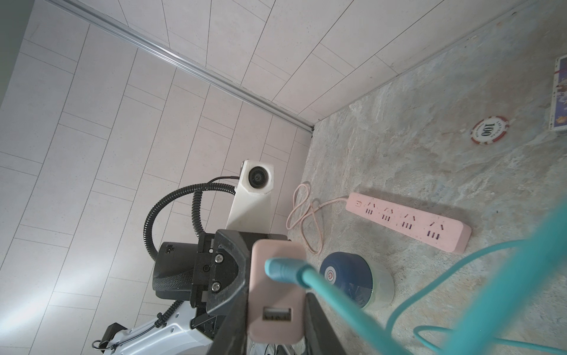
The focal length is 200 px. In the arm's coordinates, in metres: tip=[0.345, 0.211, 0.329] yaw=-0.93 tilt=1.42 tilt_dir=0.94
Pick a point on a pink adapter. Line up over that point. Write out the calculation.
Pink adapter: at (272, 292)
Where the gripper would land: right of the picture
Error right in the picture ≈ 0.011 m (as if seen from straight overhead; perspective puts the point's pixel left of the landing spot)
Error up in the picture ≈ 0.000 m
Picture right, in the arm's axes = (cos(yaw), sin(yaw)) = (cos(-0.93), sin(-0.93)) = (0.598, -0.802)
Picture up, in the arm's axes = (-sin(yaw), cos(yaw)) = (0.802, 0.598)
Move = error right × picture right + error up × picture up = 0.011 × (0.598, -0.802) + 0.000 × (0.802, 0.598) = (0.007, -0.009) m
Goal = tip + move = (0.345, 0.211) + (0.007, -0.009) = (0.352, 0.202) m
Length of the move = √(0.007² + (-0.009)²) = 0.011 m
Lined up already (within 0.02 m)? 0.011 < 0.02, so yes
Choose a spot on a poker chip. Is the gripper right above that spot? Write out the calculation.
Poker chip: at (489, 129)
Where the gripper would land: right of the picture
Error right in the picture ≈ 0.102 m (as if seen from straight overhead; perspective puts the point's pixel left of the landing spot)
Error up in the picture ≈ 0.237 m
Picture right, in the arm's axes = (cos(yaw), sin(yaw)) = (cos(-0.93), sin(-0.93)) = (0.598, -0.802)
Picture up, in the arm's axes = (-sin(yaw), cos(yaw)) = (0.802, 0.598)
Move = error right × picture right + error up × picture up = 0.102 × (0.598, -0.802) + 0.237 × (0.802, 0.598) = (0.251, 0.060) m
Goal = tip + move = (0.345, 0.211) + (0.251, 0.060) = (0.596, 0.271) m
Length of the move = √(0.251² + 0.060²) = 0.258 m
Lined up (within 0.02 m)? 0.258 ≥ 0.02, so no
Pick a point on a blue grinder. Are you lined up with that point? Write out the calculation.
Blue grinder: at (337, 276)
Where the gripper would land: right of the picture
Error right in the picture ≈ -0.159 m
Error up in the picture ≈ 0.108 m
Picture right, in the arm's axes = (cos(yaw), sin(yaw)) = (cos(-0.93), sin(-0.93)) = (0.598, -0.802)
Picture up, in the arm's axes = (-sin(yaw), cos(yaw)) = (0.802, 0.598)
Move = error right × picture right + error up × picture up = -0.159 × (0.598, -0.802) + 0.108 × (0.802, 0.598) = (-0.008, 0.192) m
Goal = tip + move = (0.345, 0.211) + (-0.008, 0.192) = (0.337, 0.403) m
Length of the move = √((-0.008)² + 0.192²) = 0.192 m
Lined up (within 0.02 m)? 0.192 ≥ 0.02, so no
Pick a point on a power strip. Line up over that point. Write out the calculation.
Power strip: at (408, 220)
Where the gripper would land: right of the picture
Error right in the picture ≈ -0.051 m
Error up in the picture ≈ 0.173 m
Picture right, in the arm's axes = (cos(yaw), sin(yaw)) = (cos(-0.93), sin(-0.93)) = (0.598, -0.802)
Picture up, in the arm's axes = (-sin(yaw), cos(yaw)) = (0.802, 0.598)
Move = error right × picture right + error up × picture up = -0.051 × (0.598, -0.802) + 0.173 × (0.802, 0.598) = (0.108, 0.144) m
Goal = tip + move = (0.345, 0.211) + (0.108, 0.144) = (0.453, 0.355) m
Length of the move = √(0.108² + 0.144²) = 0.180 m
Lined up already (within 0.02 m)? 0.180 ≥ 0.02, so no
